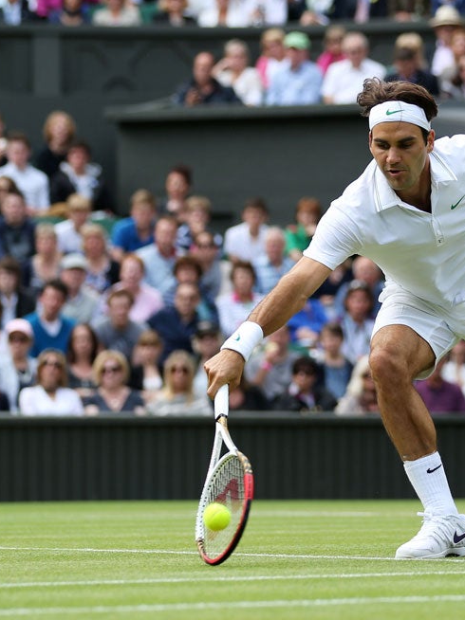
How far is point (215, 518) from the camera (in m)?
6.465
